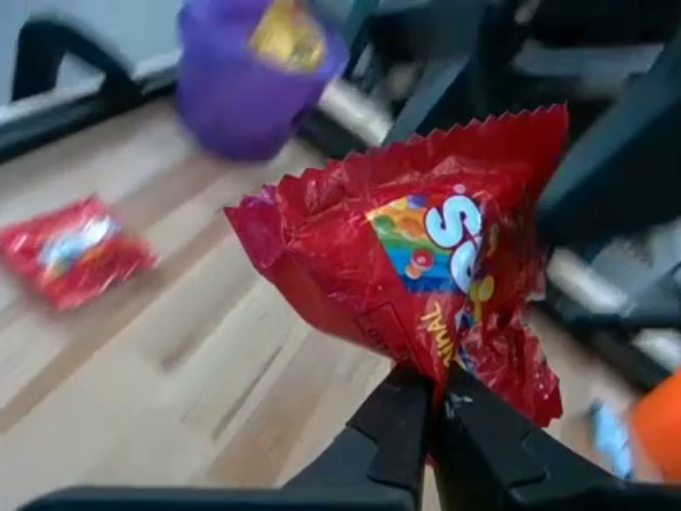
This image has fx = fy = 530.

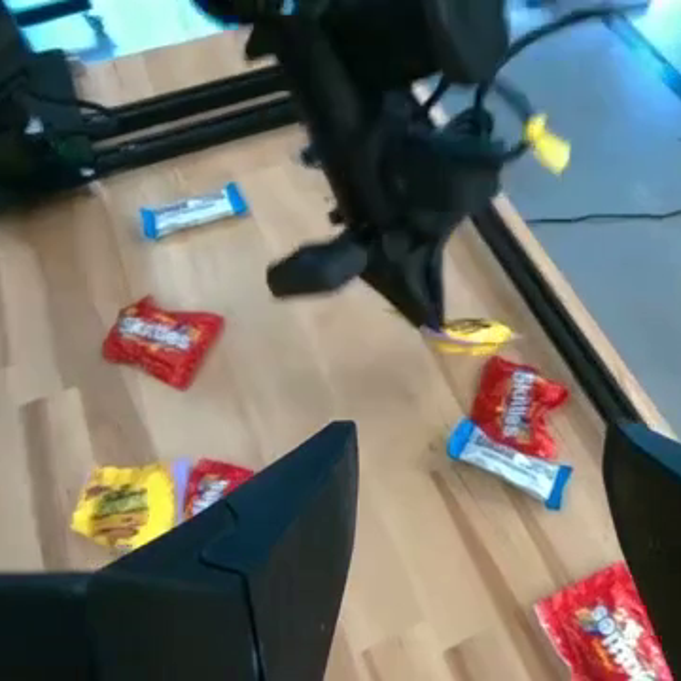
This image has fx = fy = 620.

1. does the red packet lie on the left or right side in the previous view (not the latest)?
Left
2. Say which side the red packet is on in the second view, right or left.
Left
